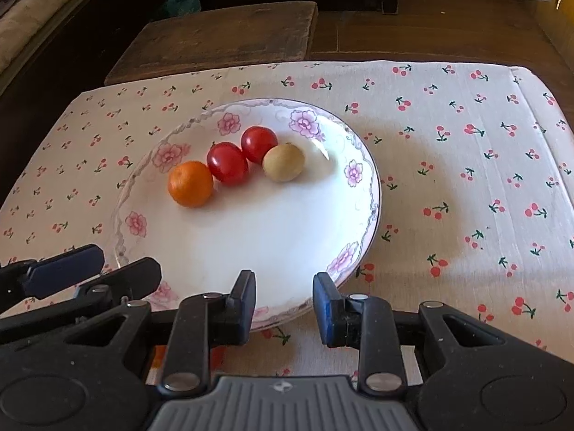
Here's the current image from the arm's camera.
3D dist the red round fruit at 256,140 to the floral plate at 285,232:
0.073 m
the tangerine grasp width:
0.034 m
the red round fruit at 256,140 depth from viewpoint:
0.255 m
